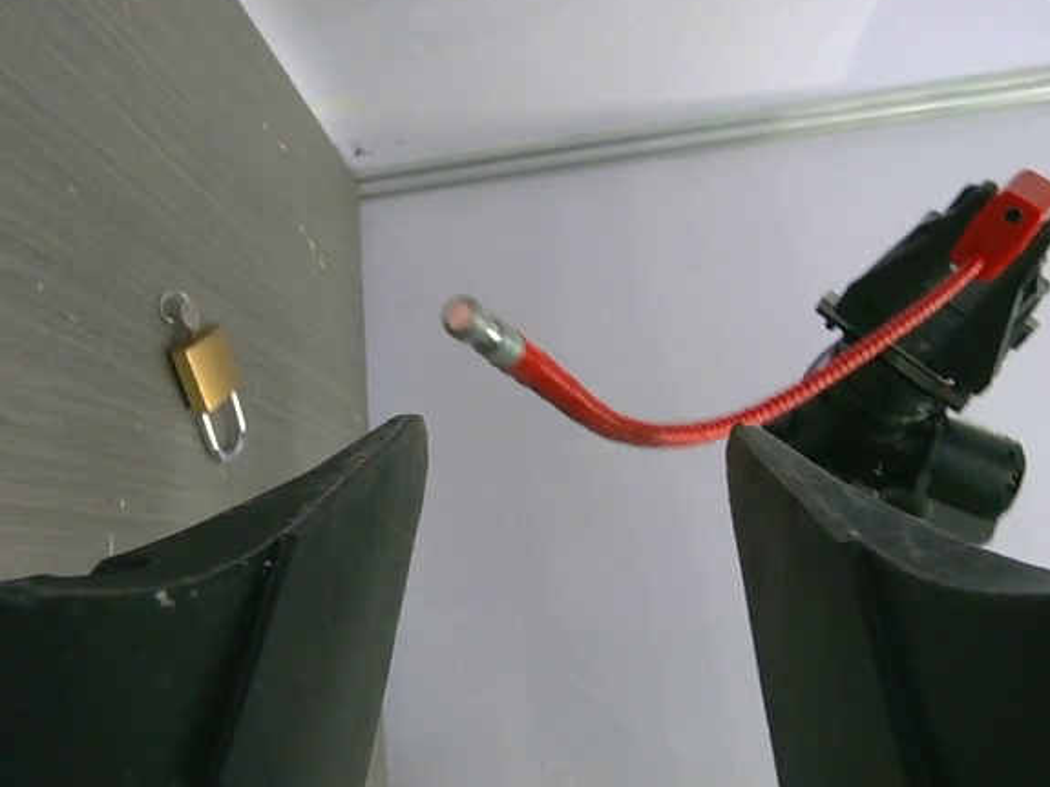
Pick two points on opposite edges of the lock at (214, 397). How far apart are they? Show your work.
Actual size: about 10.7 cm
Edge pixels: (181, 292), (234, 457)
Size in the image = sqrt((234 - 181)^2 + (457 - 292)^2) = 173 px
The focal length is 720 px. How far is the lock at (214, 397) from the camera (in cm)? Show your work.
Depth = focal length * actual size / size in the image = 720 * 10.7 / 173 = 44.5 cm
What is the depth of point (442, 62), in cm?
71.5
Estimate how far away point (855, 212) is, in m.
0.842
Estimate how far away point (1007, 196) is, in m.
0.249
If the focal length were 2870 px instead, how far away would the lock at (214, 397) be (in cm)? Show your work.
Depth = focal length * actual size / size in the image = 2870 * 10.7 / 173 = 177.5 cm
